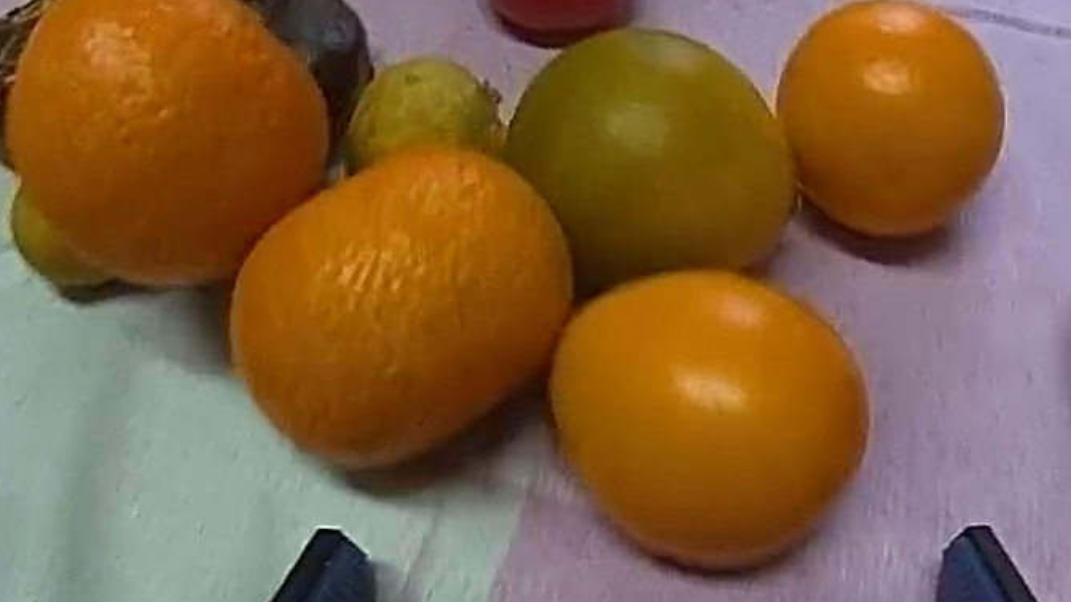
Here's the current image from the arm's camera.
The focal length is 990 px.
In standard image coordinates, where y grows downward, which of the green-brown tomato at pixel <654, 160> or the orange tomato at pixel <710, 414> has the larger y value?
the orange tomato
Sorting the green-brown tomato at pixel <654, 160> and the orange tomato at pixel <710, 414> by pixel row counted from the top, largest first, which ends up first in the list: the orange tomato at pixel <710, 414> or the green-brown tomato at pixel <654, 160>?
the orange tomato
